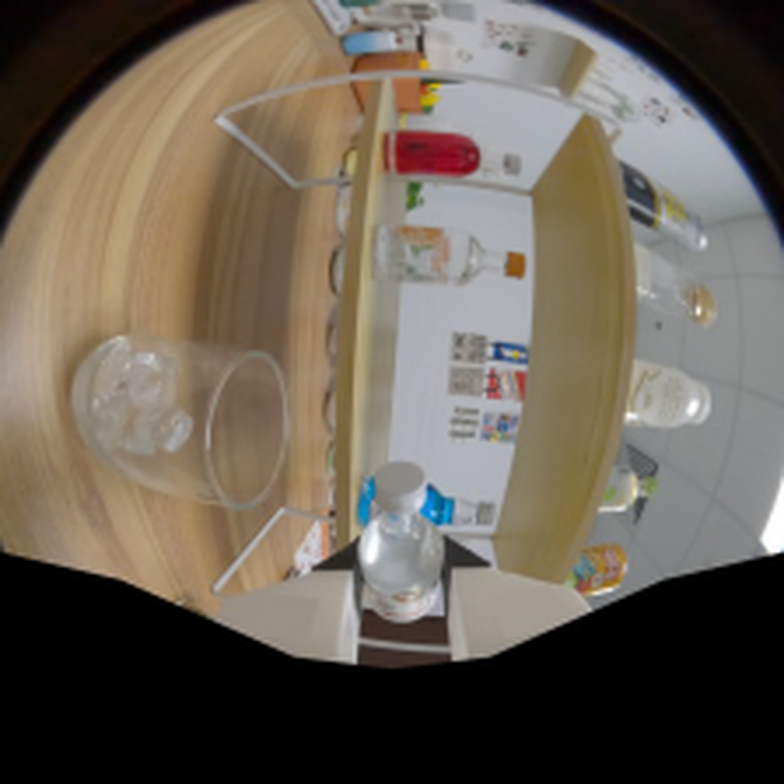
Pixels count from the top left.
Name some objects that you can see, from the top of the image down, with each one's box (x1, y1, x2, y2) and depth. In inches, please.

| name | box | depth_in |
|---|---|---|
| red bottle | [385, 130, 480, 178] | 6.2 |
| clear glass cup | [70, 336, 290, 511] | 3.1 |
| ice cube | [130, 354, 175, 413] | 3.4 |
| ice cube | [154, 410, 192, 452] | 3.2 |
| ice cube | [122, 413, 158, 455] | 3.2 |
| orange can | [567, 542, 626, 595] | 7.7 |

